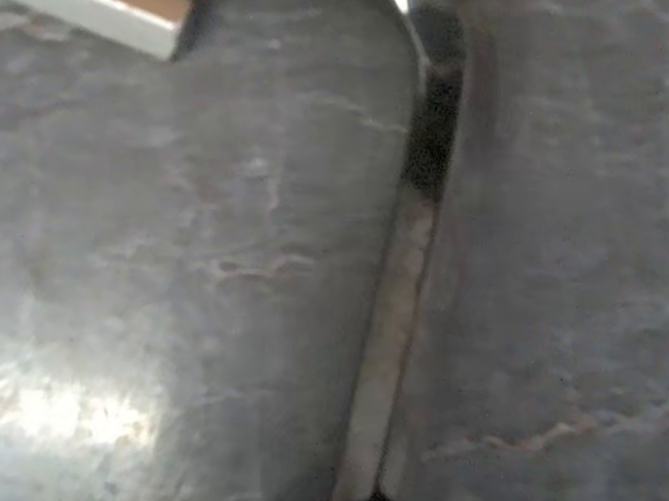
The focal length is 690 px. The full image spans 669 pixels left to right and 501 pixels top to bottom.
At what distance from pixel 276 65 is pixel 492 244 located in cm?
3.6

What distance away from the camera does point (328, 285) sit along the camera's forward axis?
0.304ft

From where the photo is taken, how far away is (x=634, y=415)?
96mm

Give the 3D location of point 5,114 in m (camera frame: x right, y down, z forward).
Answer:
(-0.043, -0.017, 0.088)

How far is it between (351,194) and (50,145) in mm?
40

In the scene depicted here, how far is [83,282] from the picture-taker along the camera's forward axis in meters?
0.092

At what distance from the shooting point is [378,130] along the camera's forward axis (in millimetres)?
89

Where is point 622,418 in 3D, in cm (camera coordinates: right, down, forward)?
(3.9, 2.1, 9.6)

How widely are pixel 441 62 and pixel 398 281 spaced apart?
26 millimetres

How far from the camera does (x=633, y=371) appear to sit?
0.312 ft

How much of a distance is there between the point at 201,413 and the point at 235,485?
0.011m

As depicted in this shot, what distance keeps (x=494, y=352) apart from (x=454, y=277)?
0.45 inches

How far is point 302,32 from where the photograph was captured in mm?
86

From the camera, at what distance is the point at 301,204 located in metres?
0.090

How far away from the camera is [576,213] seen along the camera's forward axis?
3.58 inches

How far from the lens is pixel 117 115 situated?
0.289ft

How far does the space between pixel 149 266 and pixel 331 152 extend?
28 millimetres

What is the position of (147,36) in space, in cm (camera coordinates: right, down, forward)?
(-2.2, -2.4, 8.1)
